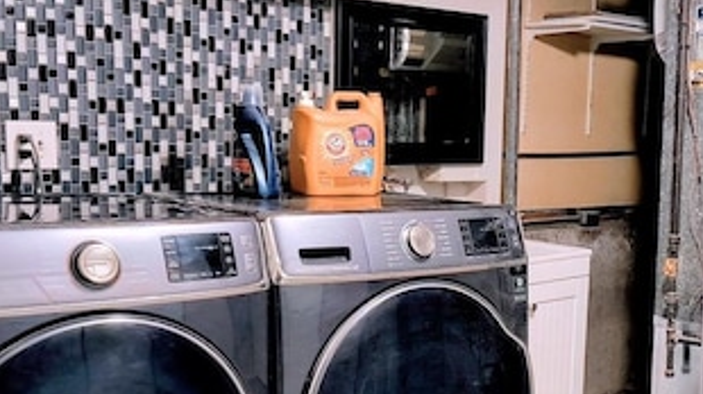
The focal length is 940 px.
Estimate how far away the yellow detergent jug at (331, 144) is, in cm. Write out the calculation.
Opposite edges: (335, 91), (335, 199)
Real size: about 31.4 cm
Size in pixels = 199 - 91 = 108 px
Distance = focal length * real size / size in pixels = 940 * 31.4 / 108 = 273.3 cm
